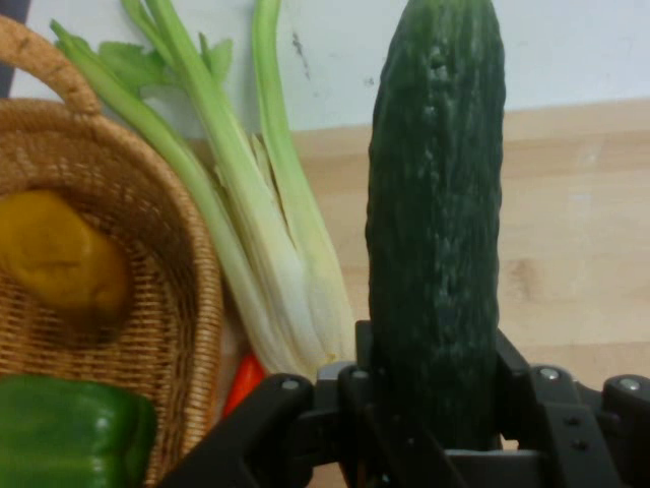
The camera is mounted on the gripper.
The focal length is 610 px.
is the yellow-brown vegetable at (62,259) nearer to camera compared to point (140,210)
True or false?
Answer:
True
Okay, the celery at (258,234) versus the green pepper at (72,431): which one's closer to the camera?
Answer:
The green pepper
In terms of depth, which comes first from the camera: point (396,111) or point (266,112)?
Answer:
Point (396,111)
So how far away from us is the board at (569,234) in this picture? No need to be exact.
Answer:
35 centimetres
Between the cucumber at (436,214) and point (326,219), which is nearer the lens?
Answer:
The cucumber at (436,214)
